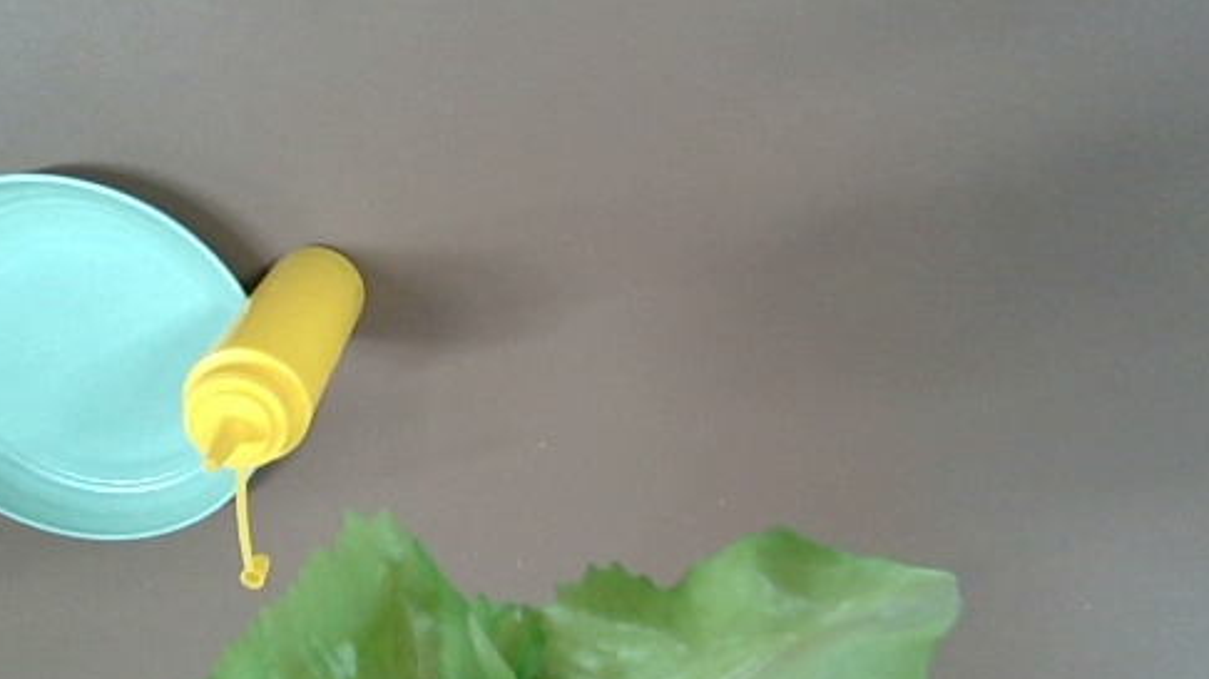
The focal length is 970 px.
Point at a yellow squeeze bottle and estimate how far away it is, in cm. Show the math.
Position in the image: (250, 394)
Endpoints: (188, 382), (308, 424)
Size in pixels = √((308 − 188)² + (424 − 382)²) = 127 px
Real size ≈ 4.5 cm
Depth = focal length × real size ÷ size in pixels = 970 × 4.5 ÷ 127 = 34.4 cm
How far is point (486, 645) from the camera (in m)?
0.139
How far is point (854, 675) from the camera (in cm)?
15.7
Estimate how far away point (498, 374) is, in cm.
50.5
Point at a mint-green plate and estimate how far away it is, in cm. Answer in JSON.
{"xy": [41, 312], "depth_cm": 48.1}
